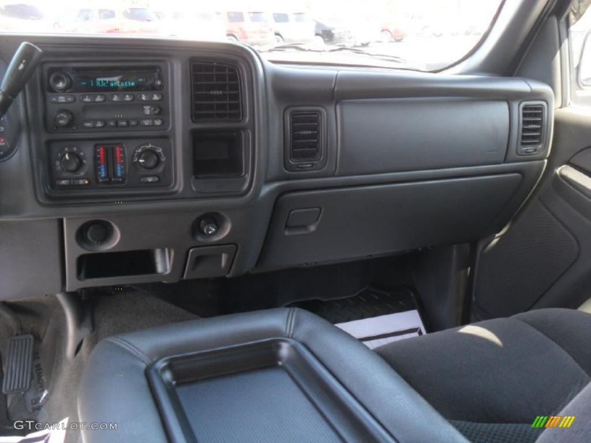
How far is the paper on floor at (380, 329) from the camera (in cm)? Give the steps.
Opposite edges: (338, 327), (419, 312)
Real size ~ 35.3 cm
Size in the image = sqrt((419 - 338)**2 + (327 - 312)**2) = 82 px
Focal length ~ 600 px
Distance from the camera = focal length * real size / size in the image = 600 * 35.3 / 82 = 258.3 cm
